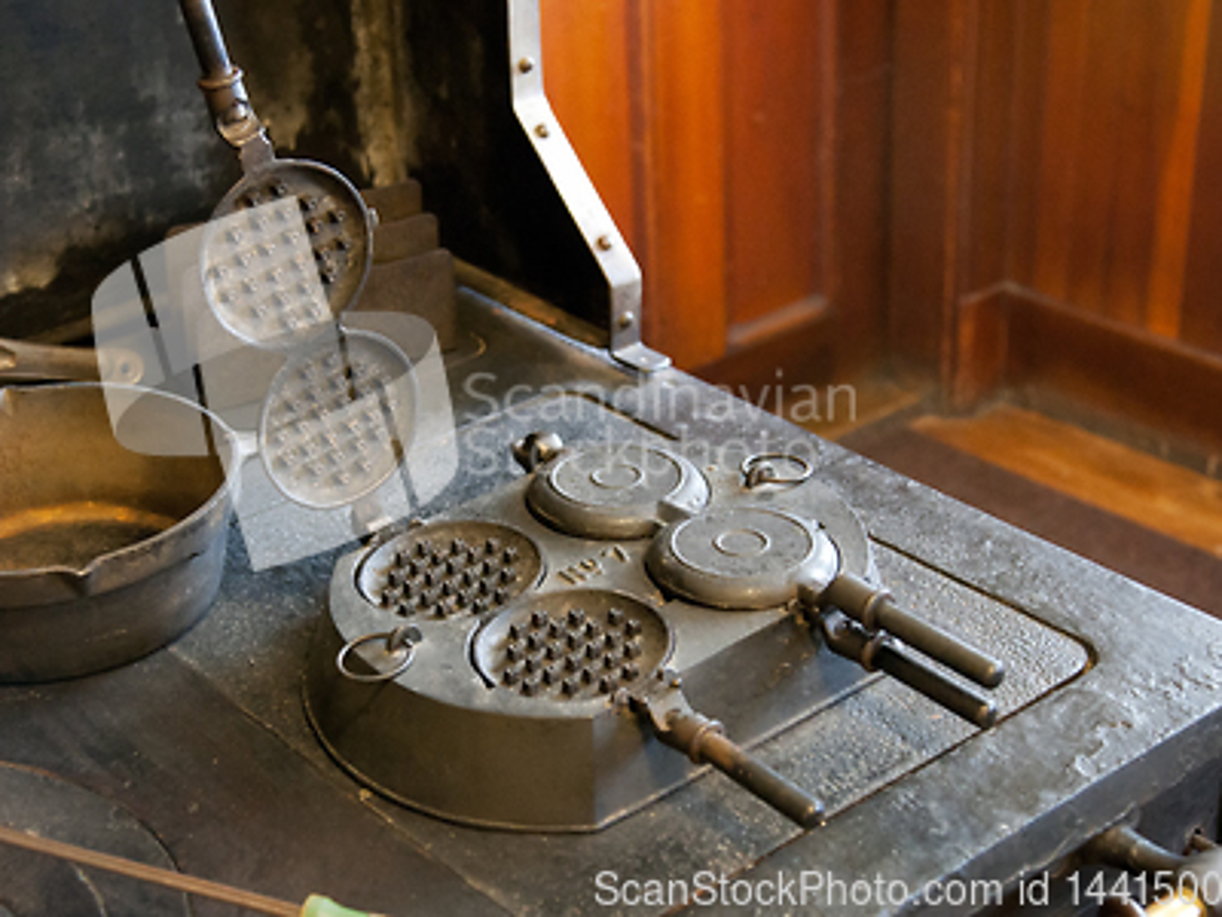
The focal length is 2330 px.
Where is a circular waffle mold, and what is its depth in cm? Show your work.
Location: (572, 646)
Opposite edges: (475, 652), (670, 637)
Size in pixels = √((670 - 475)² + (652 - 637)²) = 196 px
True size ≈ 11.2 cm
Distance from the camera = focal length · true size / size in pixels = 2330 · 11.2 / 196 = 133.1 cm
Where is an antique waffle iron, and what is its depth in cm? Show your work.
Location: (612, 637)
Opposite edges: (307, 686), (985, 655)
Size in pixels = √((985 - 307)² + (686 - 655)²) = 679 px
True size ≈ 39.0 cm
Distance from the camera = focal length · true size / size in pixels = 2330 · 39.0 / 679 = 133.8 cm
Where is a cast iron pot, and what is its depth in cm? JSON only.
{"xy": [41, 527], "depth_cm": 157.6}
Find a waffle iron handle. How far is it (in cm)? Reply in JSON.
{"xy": [212, 50], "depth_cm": 142.7}
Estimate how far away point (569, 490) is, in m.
1.45
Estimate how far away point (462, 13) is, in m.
1.81
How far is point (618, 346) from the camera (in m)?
1.75
